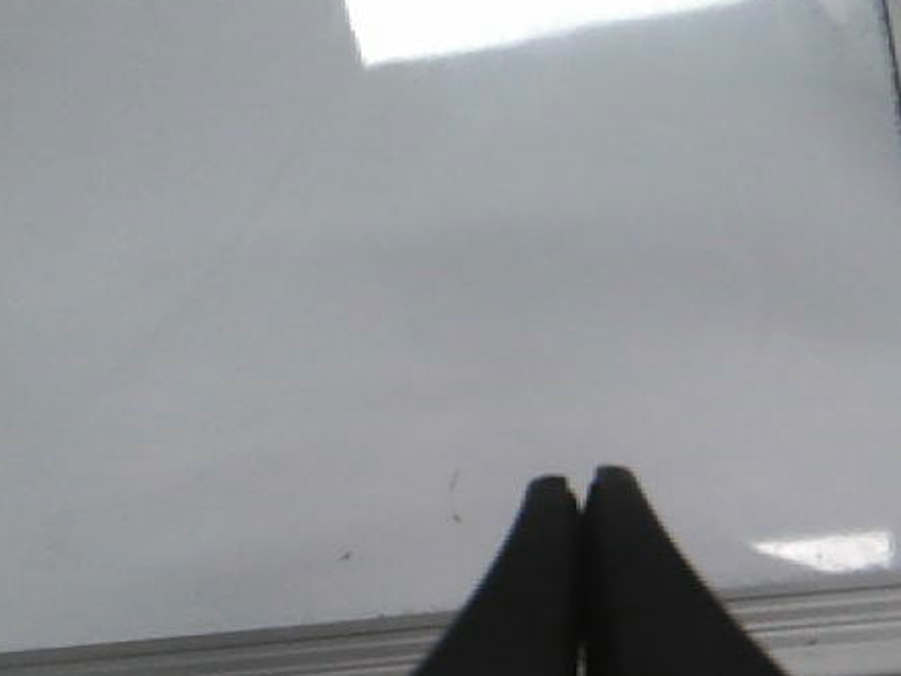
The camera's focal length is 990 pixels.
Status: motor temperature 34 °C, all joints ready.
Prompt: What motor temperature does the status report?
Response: The motor temperature is 34 °C.

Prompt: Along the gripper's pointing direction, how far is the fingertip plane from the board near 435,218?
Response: 4 in.

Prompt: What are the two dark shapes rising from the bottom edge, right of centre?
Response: They are the fingers of the gripper.

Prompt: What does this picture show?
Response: It shows a shiny, mostly empty whitish surface with a dark two-fingered gripper in front of it.

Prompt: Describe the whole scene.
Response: A glossy, pale grey-white surface fills most of the view, with a few small dark marks and bright reflections on it. Two dark gripper fingers reach up from the bottom, and a ridged grey strip runs along the lower edge of the surface.

